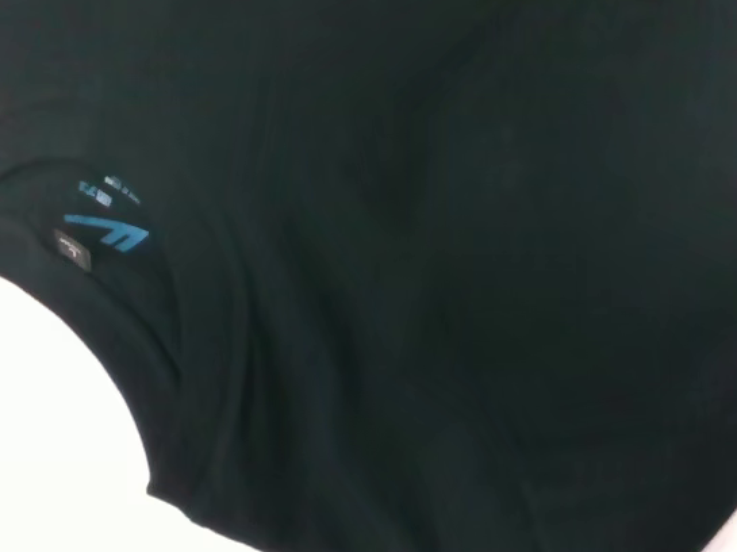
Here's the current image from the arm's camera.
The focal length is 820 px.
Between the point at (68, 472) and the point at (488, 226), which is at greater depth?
The point at (68, 472)
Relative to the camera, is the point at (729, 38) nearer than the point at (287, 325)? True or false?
True
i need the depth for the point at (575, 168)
23.9 centimeters
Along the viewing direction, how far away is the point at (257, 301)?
28.8 centimeters
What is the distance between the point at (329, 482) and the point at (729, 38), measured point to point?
18.0 centimeters
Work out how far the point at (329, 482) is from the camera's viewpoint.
27.1 centimeters
